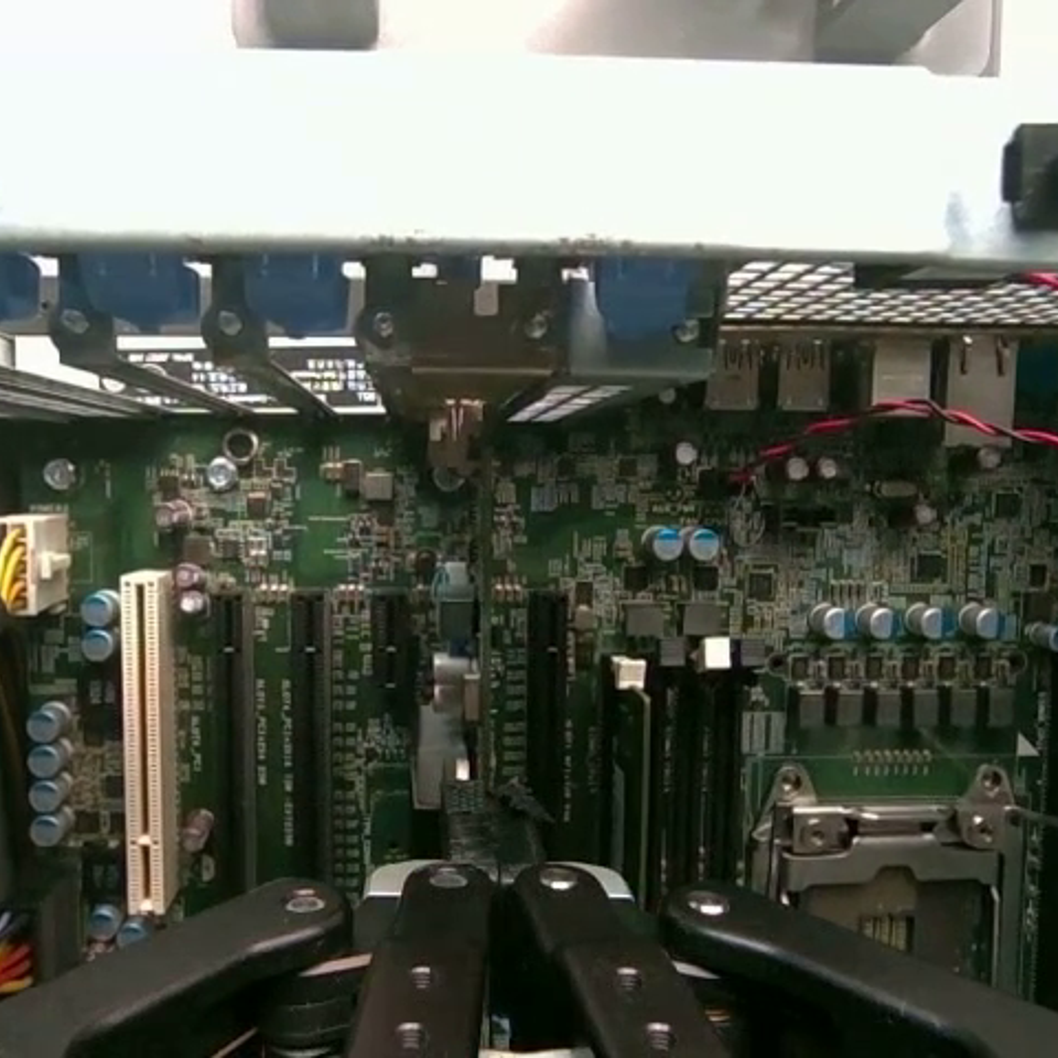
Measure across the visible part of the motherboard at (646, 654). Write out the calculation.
Actual size ≈ 27.1 cm
Edge pixels: (30, 627), (1045, 673)
Size in the image = √((1045 − 30)² + (673 − 627)²) = 1016 px
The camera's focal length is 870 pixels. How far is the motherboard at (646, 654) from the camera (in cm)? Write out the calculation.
Depth = focal length × actual size / size in the image = 870 × 27.1 / 1016 = 23.2 cm
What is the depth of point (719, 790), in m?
0.230
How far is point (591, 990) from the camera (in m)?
0.081
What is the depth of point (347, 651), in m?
0.227
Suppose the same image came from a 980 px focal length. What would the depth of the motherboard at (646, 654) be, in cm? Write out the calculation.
Depth = focal length × actual size / size in the image = 980 × 27.1 / 1016 = 26.1 cm
